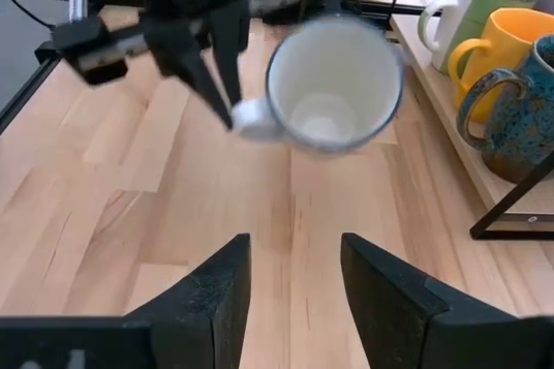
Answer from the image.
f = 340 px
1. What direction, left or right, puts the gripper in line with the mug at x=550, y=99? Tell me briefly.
Right, judging by the image.
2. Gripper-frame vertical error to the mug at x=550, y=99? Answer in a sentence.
In the end effector's frame, the vertical correction needed to align with the mug at x=550, y=99 is 1.2 in up.
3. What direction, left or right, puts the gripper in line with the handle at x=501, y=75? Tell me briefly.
Right, judging by the image.
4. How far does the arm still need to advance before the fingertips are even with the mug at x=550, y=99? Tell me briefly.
Looks like 6.7 in.
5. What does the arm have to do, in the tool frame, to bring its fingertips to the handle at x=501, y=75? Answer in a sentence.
Move 6.9 in to the right, 1.8 in up and 7.2 in forward.
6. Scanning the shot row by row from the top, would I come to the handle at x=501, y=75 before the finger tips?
Yes.
